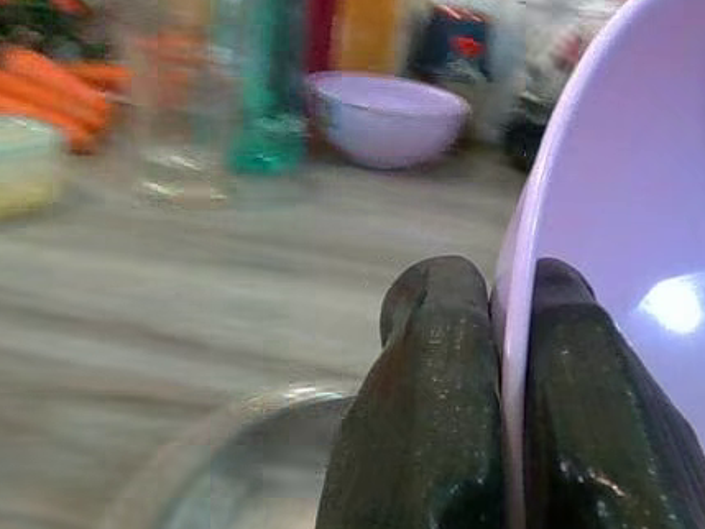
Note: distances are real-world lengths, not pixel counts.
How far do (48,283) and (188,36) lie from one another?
0.175 meters

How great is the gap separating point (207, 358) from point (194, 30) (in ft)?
0.727

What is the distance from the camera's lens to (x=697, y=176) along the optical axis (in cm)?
12.2

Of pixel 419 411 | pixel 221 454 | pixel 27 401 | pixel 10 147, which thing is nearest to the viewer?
pixel 419 411

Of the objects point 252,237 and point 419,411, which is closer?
point 419,411

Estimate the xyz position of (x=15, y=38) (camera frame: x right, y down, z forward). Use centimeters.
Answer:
(-33.1, -22.4, 68.9)

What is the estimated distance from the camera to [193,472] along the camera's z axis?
208mm

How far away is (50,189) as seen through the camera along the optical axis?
1.455 feet

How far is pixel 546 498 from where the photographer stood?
0.198 feet

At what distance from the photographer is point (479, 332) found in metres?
0.071

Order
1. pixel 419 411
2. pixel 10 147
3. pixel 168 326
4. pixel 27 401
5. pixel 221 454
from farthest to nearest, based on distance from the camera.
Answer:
1. pixel 10 147
2. pixel 168 326
3. pixel 27 401
4. pixel 221 454
5. pixel 419 411

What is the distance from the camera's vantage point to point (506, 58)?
68.0 cm

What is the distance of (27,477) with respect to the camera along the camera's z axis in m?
0.239

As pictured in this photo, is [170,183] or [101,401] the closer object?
[101,401]

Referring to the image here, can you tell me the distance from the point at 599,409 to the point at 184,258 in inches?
14.17

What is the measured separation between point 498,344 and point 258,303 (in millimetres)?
299

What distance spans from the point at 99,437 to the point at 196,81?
25.8 cm

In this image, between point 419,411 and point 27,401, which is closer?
point 419,411

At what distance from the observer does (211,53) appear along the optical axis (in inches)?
17.01

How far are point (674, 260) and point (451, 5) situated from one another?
598mm

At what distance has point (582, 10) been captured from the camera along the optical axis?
0.628 meters

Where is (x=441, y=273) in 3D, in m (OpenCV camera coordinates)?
(0.012, 0.001, 0.086)

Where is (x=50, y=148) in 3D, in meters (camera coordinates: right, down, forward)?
(-0.186, -0.072, 0.430)
